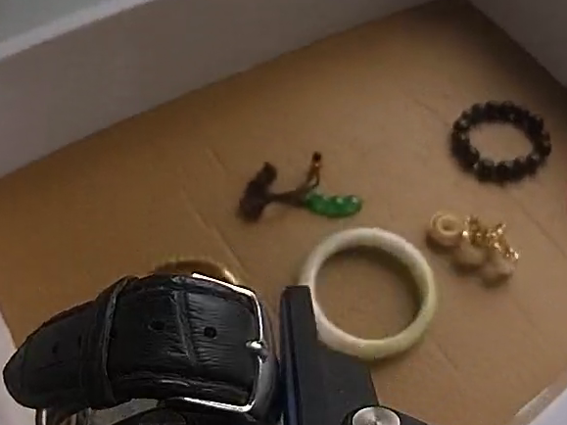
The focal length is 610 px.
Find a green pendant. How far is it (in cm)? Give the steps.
Position in the image: (332, 206)
Edges: (301, 202), (360, 208)
Apparent span = sqrt((360 - 301)**2 + (208 - 202)**2) = 59 px
Physical span ~ 3.6 cm
Depth = focal length * physical span / apparent span = 610 * 3.6 / 59 = 37.2 cm
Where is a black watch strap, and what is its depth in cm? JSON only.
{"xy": [158, 334], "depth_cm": 8.6}
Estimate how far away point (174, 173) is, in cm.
36.9
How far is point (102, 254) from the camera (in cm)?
33.0
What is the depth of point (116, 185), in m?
0.360
